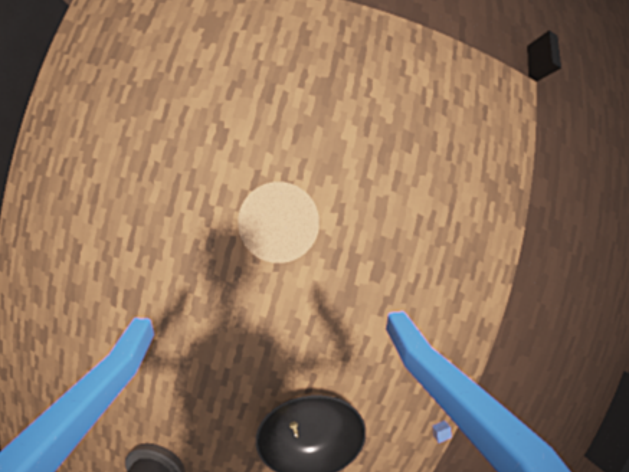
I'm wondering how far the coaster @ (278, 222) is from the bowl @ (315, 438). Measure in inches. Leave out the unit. 11.2
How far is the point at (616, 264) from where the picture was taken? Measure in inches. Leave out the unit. 60.0
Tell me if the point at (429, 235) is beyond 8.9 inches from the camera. Yep.
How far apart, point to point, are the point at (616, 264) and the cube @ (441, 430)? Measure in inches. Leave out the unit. 82.9
